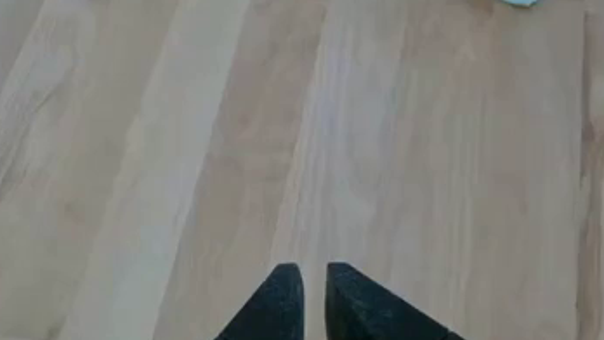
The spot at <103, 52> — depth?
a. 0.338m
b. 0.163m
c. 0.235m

a

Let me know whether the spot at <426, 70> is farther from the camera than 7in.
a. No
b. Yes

b

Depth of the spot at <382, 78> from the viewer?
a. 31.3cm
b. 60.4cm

a

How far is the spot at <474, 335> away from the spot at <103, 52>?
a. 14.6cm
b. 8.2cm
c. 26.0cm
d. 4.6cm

c

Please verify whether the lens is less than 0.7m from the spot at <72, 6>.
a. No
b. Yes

b

